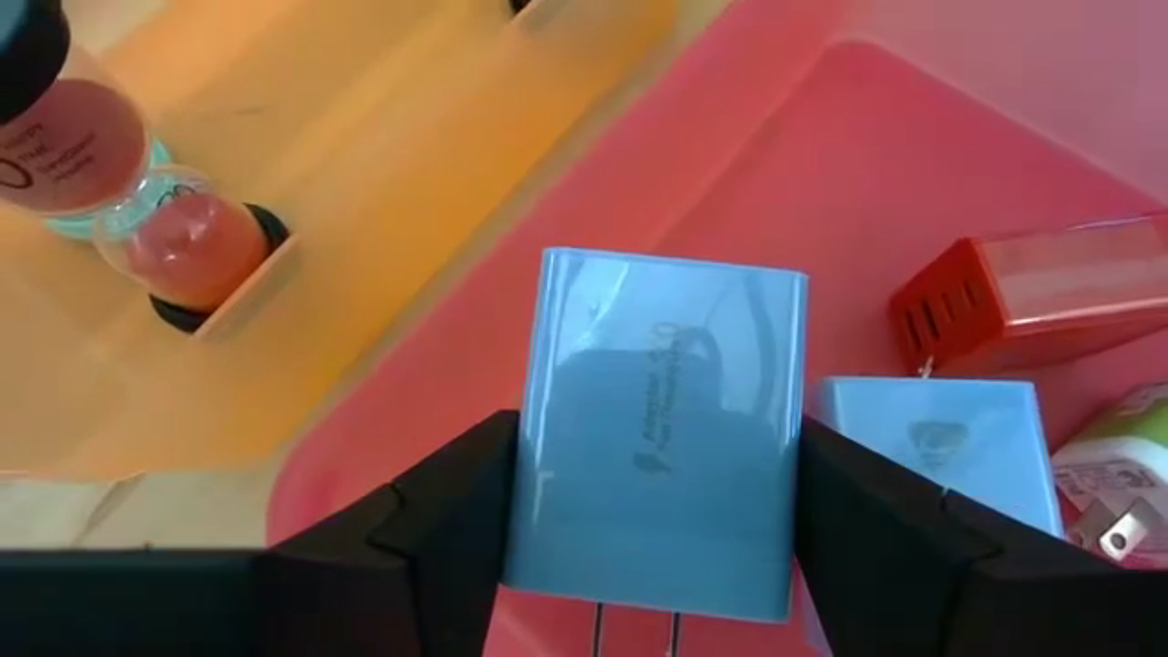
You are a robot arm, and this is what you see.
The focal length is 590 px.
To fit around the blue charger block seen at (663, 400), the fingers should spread 4 centimetres.
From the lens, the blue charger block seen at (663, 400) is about 9 centimetres away.
